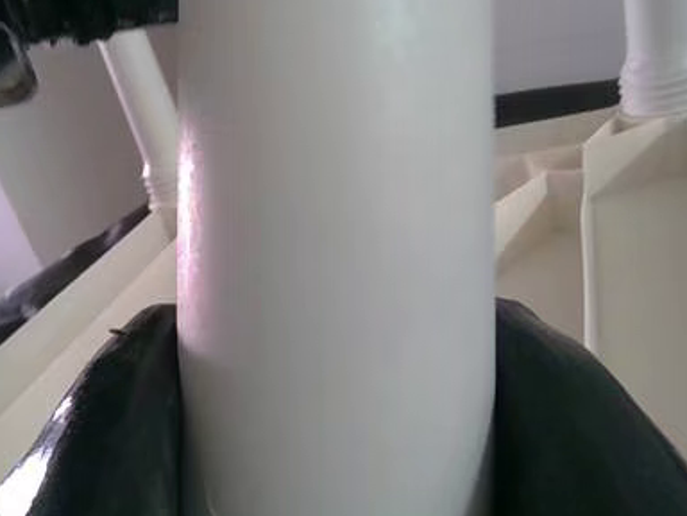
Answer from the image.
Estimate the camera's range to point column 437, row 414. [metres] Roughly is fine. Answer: 0.07 metres
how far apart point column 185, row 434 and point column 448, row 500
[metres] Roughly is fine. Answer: 0.03 metres
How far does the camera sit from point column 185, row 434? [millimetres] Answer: 74 millimetres
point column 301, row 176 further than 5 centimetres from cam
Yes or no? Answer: yes
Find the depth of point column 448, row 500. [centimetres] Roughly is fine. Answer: 7 centimetres
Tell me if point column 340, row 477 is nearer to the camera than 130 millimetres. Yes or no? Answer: yes
